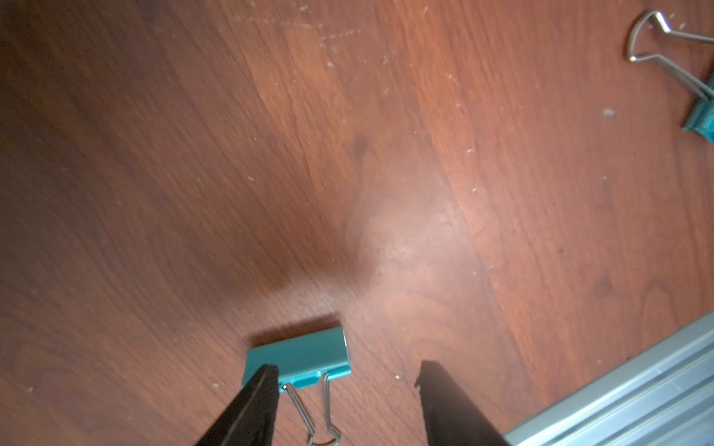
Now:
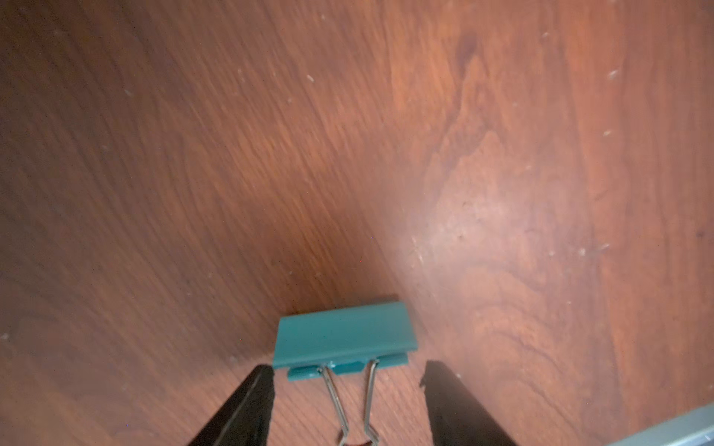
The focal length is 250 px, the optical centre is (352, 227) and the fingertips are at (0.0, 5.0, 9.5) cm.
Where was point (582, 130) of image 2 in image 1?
[455, 189]
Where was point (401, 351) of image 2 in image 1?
[346, 364]
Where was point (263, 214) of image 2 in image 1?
[227, 275]
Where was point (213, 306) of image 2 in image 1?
[195, 346]
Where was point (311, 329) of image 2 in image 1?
[272, 357]
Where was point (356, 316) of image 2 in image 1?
[307, 342]
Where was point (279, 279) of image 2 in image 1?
[245, 320]
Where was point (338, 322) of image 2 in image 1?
[293, 349]
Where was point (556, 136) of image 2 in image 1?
[437, 196]
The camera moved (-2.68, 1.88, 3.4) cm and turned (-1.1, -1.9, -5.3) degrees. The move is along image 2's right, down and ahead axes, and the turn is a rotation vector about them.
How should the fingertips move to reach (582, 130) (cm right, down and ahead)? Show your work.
Match in image 1: (455, 189)
Lens distortion: small
Corrected for the turn = (455, 189) rotated by (1.1, 1.9, 5.3) degrees = (468, 194)
Parallax in x = 468 - 582 = -114 px
Pixels from centre = 468 - 352 = 116 px
Depth = (focal length * move right - pixels from centre * move ahead) / parallax = (250 * (-2.68) - 116 * 3.4) / (-114) = (-670 - 394.4) / (-114) = -1064.4 / (-114) = 9.3 cm
Right of the camera: about 8.6 cm
Down from the camera: about -3.4 cm
Offset = (right, down, depth) - fingertips = (8.6, -3.4, 9.3) - (0.0, 5.0, 9.5) = (8.6, -8.4, -0.2) cm
Is that point where the fingertips would close? no
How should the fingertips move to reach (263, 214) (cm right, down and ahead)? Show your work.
Match in image 1: (227, 275)
Lens distortion: small, but non-square pixels can throw off triangulation
Estimated depth: about 9.4 cm
Right of the camera = (x - centre x) * depth / focal length = (263 - 352) * 9.4 / 250 = -3.3 cm
Down from the camera = (y - centre y) * depth / focal length = (214 - 227) * 9.4 / 250 = -0.5 cm
Offset = (right, down, depth) - fingertips = (-3.3, -0.5, 9.4) - (0.0, 5.0, 9.5) = (-3.3, -5.5, -0.1) cm
Is that point where the fingertips would close? no
